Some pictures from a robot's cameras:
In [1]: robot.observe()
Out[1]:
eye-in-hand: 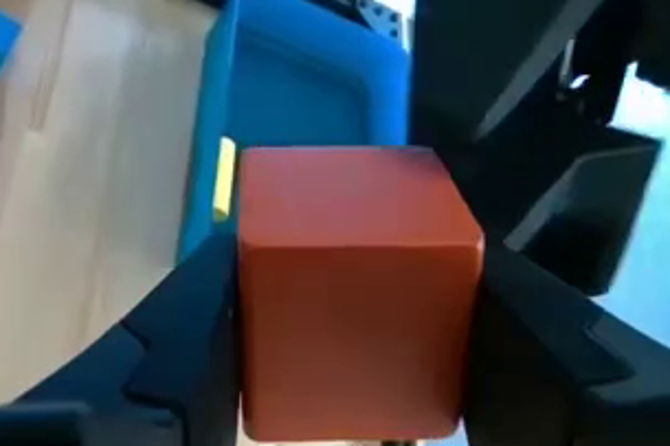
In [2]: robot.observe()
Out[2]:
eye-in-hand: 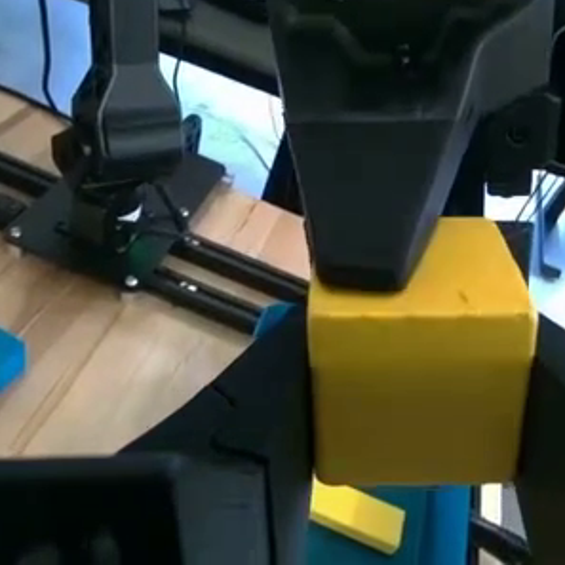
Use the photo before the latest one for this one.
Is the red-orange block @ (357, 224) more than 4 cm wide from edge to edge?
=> No.
